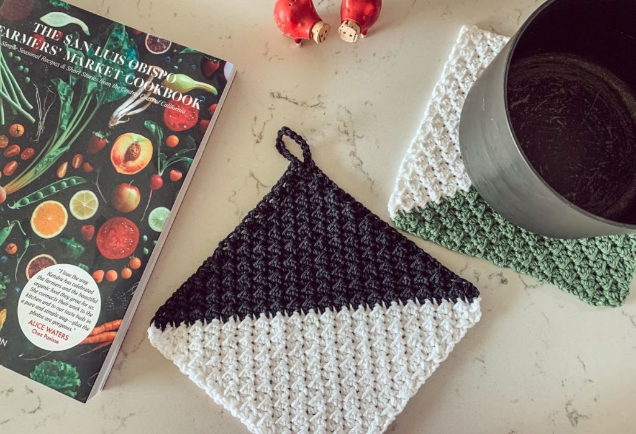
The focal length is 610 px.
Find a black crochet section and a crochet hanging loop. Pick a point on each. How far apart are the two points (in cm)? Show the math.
Black crochet section: pixel (310, 256), depth ~ 38.7 cm
Crochet hanging loop: pixel (296, 140), depth ~ 39.5 cm
Difference in the image plane ~ 7.5 cm
Depth difference = 39.5 - 38.7 = 0.8 cm
Total distance = sqrt(difference in the image plane**2 + depth difference**2) = sqrt(7.5**2 + 0.8**2) = 7.5 cm
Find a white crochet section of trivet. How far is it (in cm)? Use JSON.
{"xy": [442, 127], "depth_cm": 39.7}
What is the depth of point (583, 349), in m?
0.394
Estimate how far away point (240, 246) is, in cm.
38.4
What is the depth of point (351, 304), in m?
0.383
